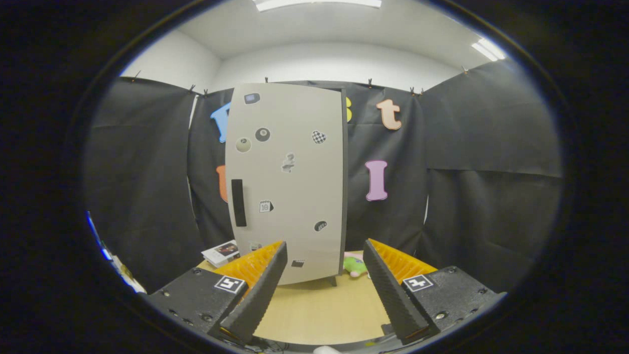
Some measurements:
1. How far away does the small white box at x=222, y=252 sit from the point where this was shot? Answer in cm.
Somewhere near 69.4 centimetres.
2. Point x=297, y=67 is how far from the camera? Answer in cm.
The camera is 106.2 centimetres from point x=297, y=67.
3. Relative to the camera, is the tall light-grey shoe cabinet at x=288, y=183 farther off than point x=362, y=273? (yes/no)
no
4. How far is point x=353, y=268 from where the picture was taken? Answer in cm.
It's about 67.1 centimetres away.
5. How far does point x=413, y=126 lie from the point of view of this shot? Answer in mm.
About 1015 millimetres from the camera.
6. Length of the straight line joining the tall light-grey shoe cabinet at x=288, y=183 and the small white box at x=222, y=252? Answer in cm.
Around 64.9 centimetres.
